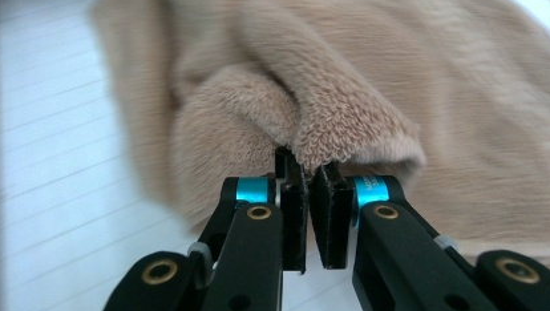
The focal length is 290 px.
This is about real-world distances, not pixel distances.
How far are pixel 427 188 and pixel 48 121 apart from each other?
0.27 m

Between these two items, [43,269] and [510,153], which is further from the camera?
[510,153]

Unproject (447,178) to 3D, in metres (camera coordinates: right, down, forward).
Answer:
(0.110, 0.015, 0.184)

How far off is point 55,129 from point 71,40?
0.326 ft

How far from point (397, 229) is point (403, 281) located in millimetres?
14

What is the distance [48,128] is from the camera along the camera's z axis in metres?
0.21

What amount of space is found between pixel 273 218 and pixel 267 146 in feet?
0.17

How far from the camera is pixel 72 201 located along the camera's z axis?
183 millimetres

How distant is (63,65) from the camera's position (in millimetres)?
241

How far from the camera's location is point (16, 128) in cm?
21.0

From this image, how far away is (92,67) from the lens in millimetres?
240

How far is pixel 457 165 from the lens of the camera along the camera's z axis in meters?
0.19

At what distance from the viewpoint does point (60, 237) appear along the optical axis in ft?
0.56

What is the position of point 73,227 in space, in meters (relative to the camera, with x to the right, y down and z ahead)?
(-0.123, 0.044, 0.175)

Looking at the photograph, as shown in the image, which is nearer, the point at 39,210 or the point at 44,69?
the point at 39,210

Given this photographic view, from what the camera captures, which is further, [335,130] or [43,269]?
[43,269]

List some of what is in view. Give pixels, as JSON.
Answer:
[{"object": "tan terry-cloth towel", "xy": [364, 83]}]

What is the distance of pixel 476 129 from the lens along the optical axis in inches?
8.08
